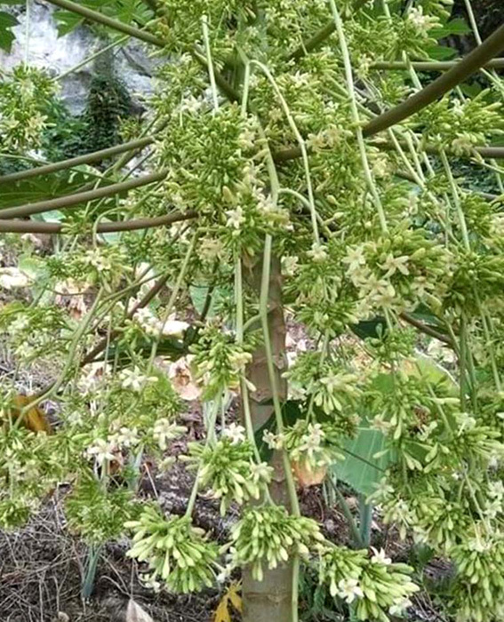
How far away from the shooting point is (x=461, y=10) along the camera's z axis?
5152mm

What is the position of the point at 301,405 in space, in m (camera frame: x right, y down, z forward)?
(0.04, 0.08, 0.60)

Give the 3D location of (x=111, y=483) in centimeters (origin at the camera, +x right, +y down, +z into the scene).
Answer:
(-27, 34, 132)

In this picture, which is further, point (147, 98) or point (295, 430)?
point (147, 98)

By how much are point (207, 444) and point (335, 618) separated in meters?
1.20

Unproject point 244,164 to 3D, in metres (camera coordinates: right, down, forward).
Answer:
(-0.01, -0.12, 0.54)

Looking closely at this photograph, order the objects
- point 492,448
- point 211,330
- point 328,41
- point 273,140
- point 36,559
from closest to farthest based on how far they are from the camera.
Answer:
point 492,448, point 211,330, point 273,140, point 328,41, point 36,559

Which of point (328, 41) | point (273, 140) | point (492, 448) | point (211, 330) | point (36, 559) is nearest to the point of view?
point (492, 448)

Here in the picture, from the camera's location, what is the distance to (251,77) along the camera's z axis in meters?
0.67

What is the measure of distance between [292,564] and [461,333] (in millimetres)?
234

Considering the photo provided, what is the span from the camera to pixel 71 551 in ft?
5.08

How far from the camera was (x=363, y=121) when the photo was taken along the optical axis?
0.57 metres

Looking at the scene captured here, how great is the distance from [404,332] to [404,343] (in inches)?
0.6

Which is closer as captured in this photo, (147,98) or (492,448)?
(492,448)

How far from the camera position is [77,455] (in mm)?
664

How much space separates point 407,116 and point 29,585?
53.2 inches

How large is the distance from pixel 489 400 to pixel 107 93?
549cm

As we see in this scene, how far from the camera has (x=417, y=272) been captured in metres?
0.47

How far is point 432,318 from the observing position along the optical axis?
0.86 metres

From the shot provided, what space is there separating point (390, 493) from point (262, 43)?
1.64 ft

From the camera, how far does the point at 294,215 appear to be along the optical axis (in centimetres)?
68

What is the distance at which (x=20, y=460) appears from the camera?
63cm

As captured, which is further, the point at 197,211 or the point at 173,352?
the point at 173,352
